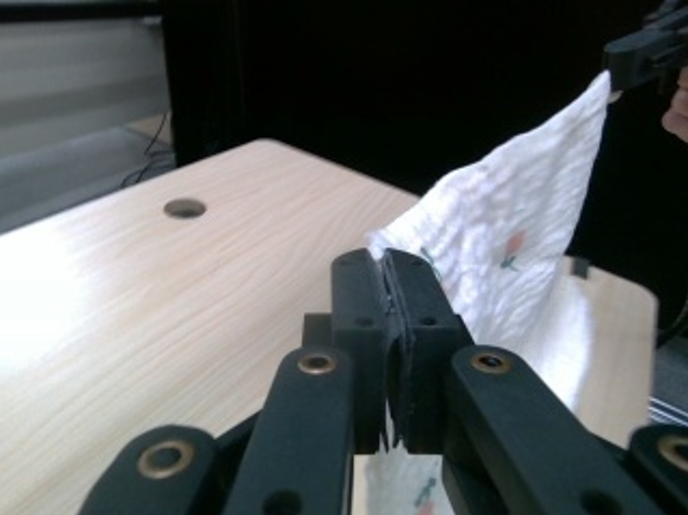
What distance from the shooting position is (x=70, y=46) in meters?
1.367

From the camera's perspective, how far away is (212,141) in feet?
4.725

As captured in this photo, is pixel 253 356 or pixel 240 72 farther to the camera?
pixel 240 72

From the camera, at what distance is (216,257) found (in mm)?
486

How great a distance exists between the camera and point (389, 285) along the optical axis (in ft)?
0.320

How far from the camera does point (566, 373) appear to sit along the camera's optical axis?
0.421m

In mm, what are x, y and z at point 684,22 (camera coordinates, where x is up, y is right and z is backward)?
(138, 200, -279)

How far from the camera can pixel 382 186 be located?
68.2 cm

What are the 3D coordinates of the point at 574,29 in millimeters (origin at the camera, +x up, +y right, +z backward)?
(448, 451, -922)

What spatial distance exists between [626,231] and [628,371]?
0.727m

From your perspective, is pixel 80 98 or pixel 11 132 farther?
pixel 80 98

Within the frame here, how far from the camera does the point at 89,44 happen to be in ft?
4.632

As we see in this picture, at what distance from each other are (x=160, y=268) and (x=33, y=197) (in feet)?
4.726

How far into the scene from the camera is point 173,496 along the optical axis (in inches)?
1.95

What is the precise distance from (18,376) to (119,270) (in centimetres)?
13.6

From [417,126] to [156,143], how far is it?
139.5 cm

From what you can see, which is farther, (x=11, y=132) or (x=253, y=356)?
(x=11, y=132)
